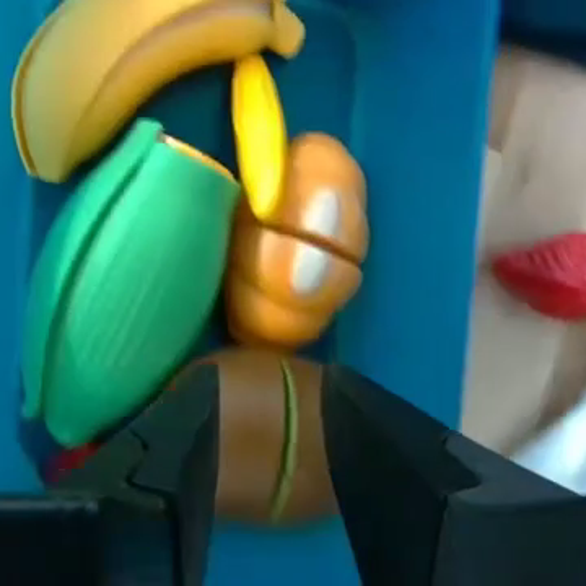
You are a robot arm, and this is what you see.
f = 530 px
Look at the tupperware located at [384, 78]: is the yellow banana located at [258, 119] to its left or its right in the photo? left
Which way must the yellow banana located at [258, 119] move to reach the red strawberry located at [565, 275], left or right? right
Which way in the image should the gripper move, vertically, to close in on the tupperware located at [384, 78]? Reply with up or down. up
As the frame is displayed, does the tupperware located at [384, 78] sit down or up from the red strawberry located at [565, 275]? up
